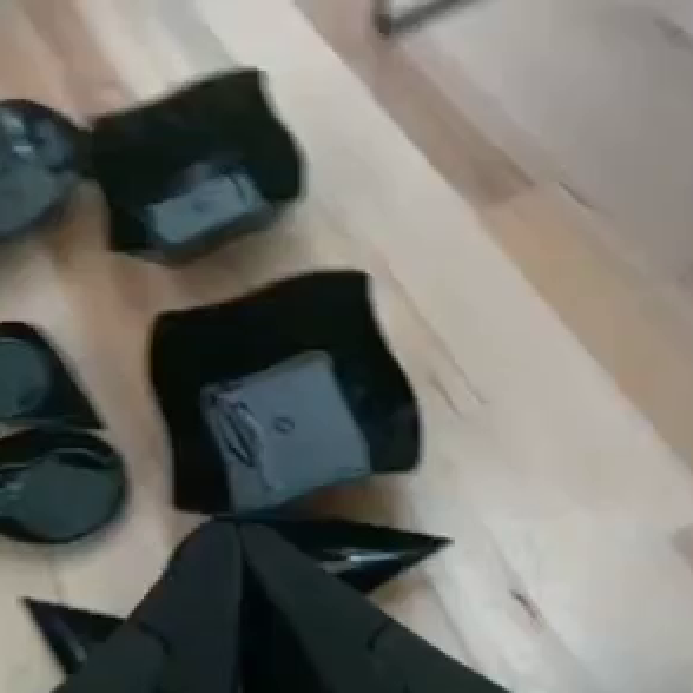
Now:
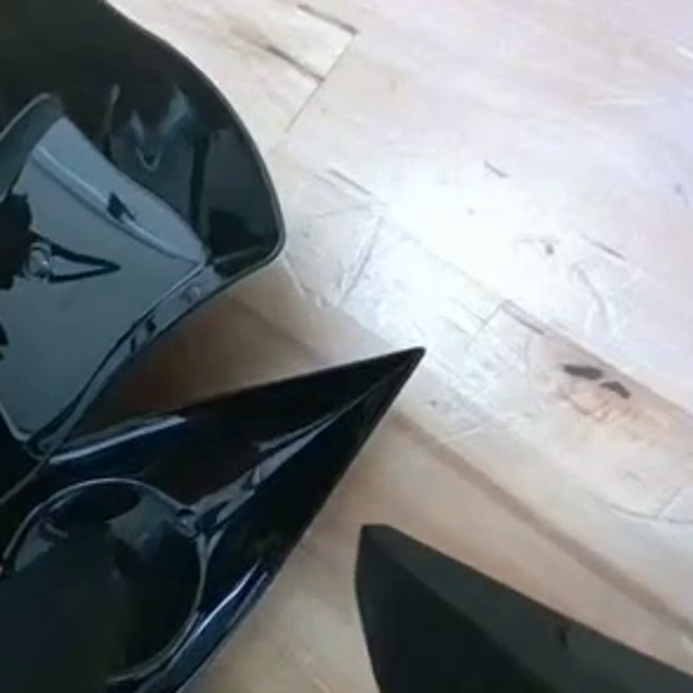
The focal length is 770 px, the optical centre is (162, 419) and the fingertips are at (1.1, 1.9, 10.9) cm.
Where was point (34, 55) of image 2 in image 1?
[332, 336]
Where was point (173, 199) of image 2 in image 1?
[365, 430]
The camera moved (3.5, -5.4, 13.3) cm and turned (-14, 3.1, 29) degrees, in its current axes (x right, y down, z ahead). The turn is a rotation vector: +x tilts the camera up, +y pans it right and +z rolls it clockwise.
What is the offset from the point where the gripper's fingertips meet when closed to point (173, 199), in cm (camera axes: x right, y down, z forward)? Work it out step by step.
In image 1: (365, 430)
Lens distortion: small
With the camera's turn undone = (365, 430) rotated by (14, -3.1, -29) degrees = (262, 154)
Disparity in x = 262 - 173 = 89 px
Pixels from centre = 262 - 162 = 100 px
Depth = (focal length * move right - pixels from centre * move ahead) / disparity = (770 * 3.5 - 100 * 13.3) / 89 = (2695 - 1330) / 89 = 1365 / 89 = 15.3 cm
Right of the camera = (x - centre x) * depth / focal length = (173 - 162) * 15.3 / 770 = 0.2 cm
Down from the camera = (y - centre y) * depth / focal length = (199 - 419) * 15.3 / 770 = -4.4 cm
Offset = (right, down, depth) - fingertips = (0.2, -4.4, 15.3) - (1.1, 1.9, 10.9) = (-0.9, -6.3, 4.4) cm
Is that point where the fingertips would close? no
